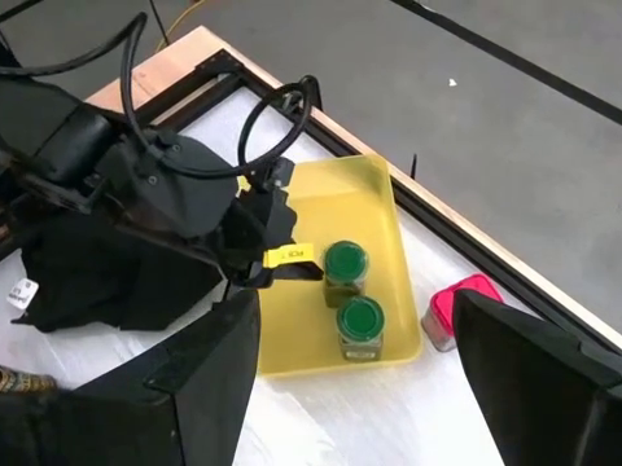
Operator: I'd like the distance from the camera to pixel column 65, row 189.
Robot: I'd say 29 cm.
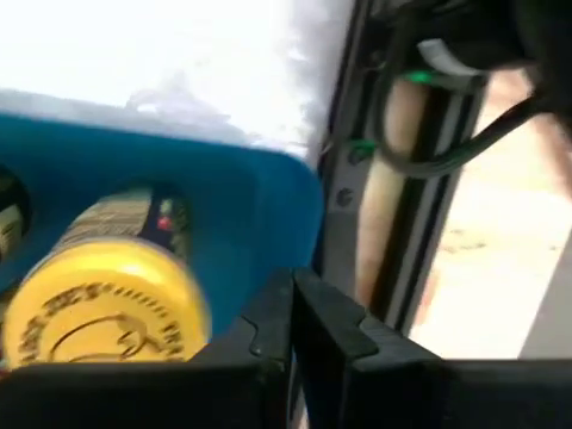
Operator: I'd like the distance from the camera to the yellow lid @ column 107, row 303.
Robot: I'd say 9 cm.
